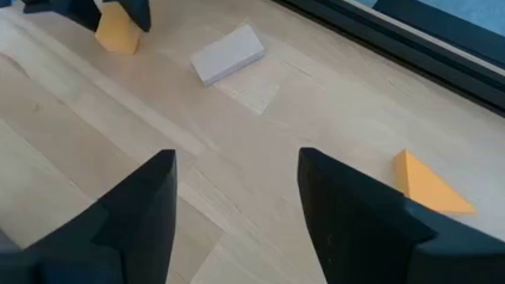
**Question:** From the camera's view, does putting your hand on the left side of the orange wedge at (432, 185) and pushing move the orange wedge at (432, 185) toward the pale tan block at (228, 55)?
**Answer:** No.

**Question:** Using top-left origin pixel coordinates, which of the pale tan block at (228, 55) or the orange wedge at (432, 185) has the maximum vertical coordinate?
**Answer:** The orange wedge.

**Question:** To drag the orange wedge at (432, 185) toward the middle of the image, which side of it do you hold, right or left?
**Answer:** Left.

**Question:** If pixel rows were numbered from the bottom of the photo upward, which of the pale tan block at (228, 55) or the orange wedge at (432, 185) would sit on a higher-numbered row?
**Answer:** The pale tan block.

